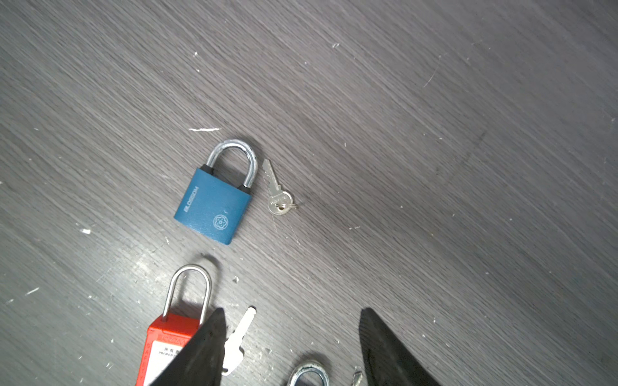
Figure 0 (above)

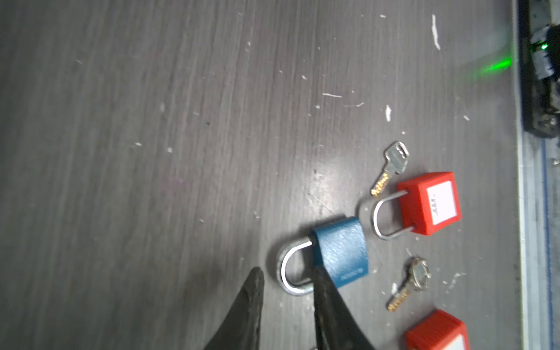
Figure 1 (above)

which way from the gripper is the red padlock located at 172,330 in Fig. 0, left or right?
left
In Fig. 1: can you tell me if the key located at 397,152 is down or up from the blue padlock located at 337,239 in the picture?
up
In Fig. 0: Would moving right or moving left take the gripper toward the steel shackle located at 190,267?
left
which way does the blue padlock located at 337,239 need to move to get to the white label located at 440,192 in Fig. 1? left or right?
right
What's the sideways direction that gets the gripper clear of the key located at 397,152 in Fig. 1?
left
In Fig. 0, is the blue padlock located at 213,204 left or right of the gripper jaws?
left
